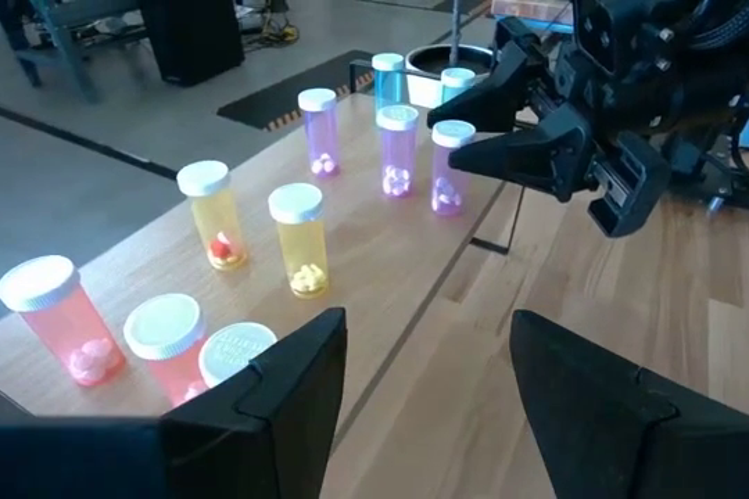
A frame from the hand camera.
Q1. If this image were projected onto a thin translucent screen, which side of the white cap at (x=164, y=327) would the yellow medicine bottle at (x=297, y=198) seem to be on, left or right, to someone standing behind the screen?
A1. left

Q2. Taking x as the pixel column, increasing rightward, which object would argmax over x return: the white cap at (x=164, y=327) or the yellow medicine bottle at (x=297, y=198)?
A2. the yellow medicine bottle

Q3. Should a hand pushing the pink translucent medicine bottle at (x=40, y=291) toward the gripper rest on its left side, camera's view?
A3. yes

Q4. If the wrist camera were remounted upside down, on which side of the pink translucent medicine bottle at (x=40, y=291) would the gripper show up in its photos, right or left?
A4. left

